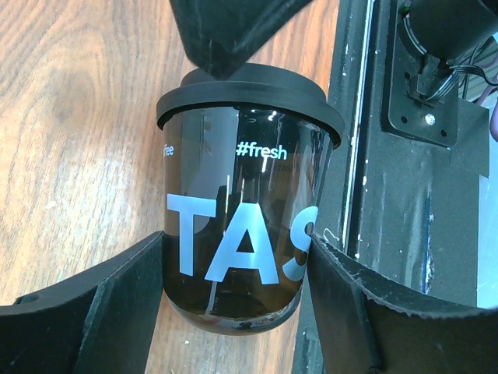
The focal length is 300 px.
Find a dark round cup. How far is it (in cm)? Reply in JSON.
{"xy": [251, 138], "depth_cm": 10.8}
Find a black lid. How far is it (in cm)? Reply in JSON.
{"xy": [258, 85], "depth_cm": 10.5}
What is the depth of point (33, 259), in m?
0.163
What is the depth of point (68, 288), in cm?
8.1
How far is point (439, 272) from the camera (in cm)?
23.4
